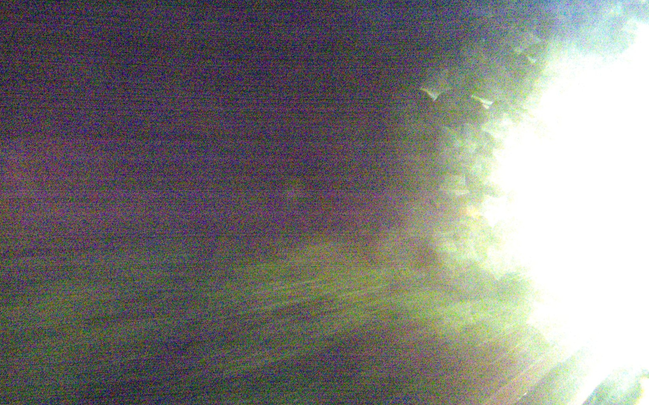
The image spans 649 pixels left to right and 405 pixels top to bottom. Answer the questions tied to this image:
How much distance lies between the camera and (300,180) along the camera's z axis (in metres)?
5.72

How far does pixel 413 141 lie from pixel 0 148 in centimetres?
811

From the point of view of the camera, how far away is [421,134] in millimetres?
10458

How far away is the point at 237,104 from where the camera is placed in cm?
641

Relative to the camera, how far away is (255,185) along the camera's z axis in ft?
17.5

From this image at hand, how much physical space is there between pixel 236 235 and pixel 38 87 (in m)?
2.92

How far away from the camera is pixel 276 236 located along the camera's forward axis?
4767 millimetres

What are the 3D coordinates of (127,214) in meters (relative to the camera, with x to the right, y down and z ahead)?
(-1.96, 0.11, 3.68)

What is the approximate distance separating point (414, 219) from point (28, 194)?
5.62 meters

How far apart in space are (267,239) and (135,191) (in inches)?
61.2

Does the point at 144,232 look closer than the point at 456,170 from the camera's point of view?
Yes

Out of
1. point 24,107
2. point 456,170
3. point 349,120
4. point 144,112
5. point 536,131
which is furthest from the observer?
point 536,131

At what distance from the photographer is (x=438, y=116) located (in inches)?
417

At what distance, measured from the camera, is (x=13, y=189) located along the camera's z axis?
3.21 meters

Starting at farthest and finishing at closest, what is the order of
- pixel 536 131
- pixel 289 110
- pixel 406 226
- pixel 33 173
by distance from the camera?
pixel 536 131 → pixel 289 110 → pixel 406 226 → pixel 33 173

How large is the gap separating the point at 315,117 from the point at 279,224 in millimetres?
3541

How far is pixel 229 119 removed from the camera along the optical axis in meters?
6.27

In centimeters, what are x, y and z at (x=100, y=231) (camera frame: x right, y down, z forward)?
(-209, 26, 345)

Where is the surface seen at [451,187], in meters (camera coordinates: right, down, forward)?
(2.71, -0.31, 8.00)

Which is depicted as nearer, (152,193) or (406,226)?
(152,193)

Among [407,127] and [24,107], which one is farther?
[407,127]

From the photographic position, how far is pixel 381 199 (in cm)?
682

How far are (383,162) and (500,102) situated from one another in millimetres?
8647
